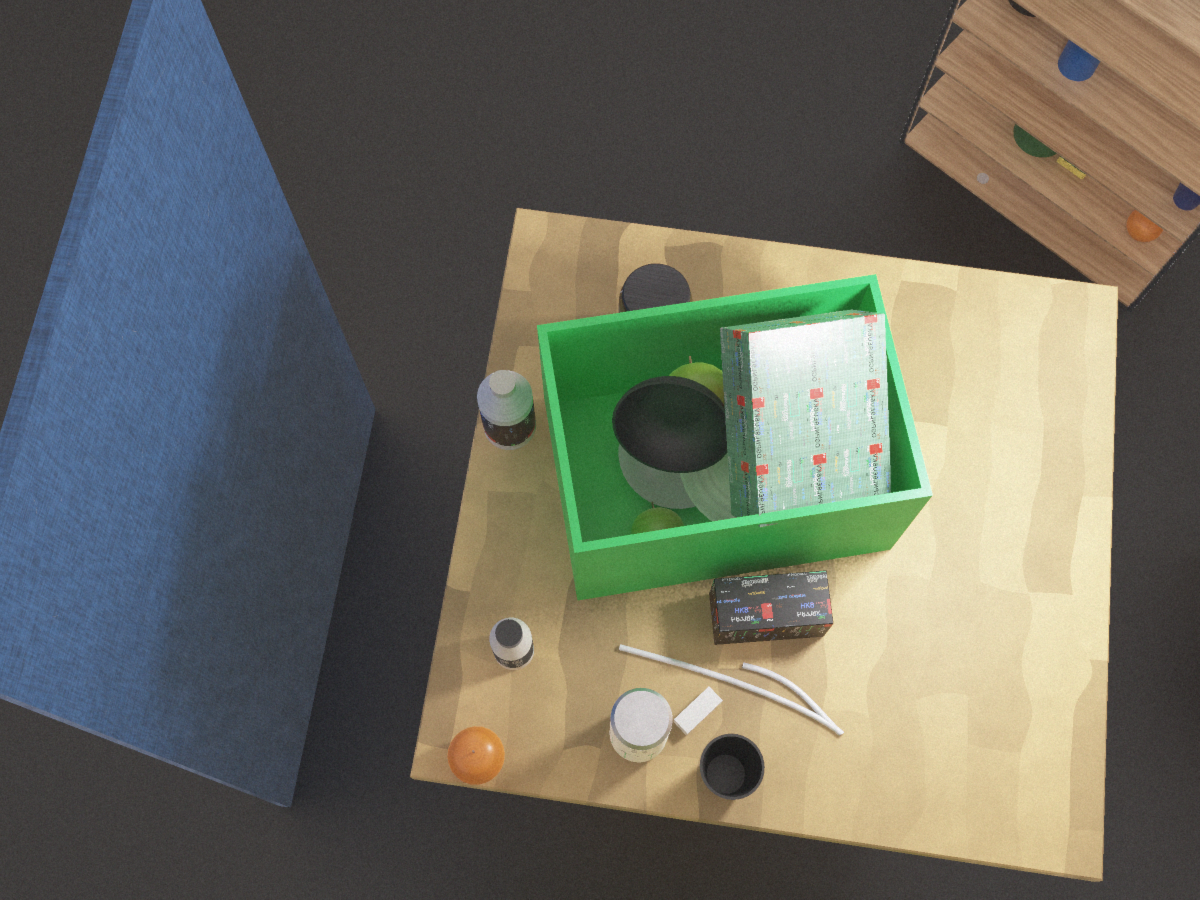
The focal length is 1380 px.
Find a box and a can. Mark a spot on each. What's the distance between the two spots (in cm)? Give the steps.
Box: at (806, 411), depth ≈ 144.3 cm
Can: at (640, 724), depth ≈ 146.8 cm
Difference in the image plane ≈ 37.3 cm
Depth difference = 146.8 − 144.3 = 2.5 cm
Total distance = √(difference in the image plane² + depth difference²) = √(37.3² + 2.5²) = 37.4 cm
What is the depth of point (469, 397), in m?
2.681
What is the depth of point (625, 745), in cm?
146.5
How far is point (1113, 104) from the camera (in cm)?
242.0
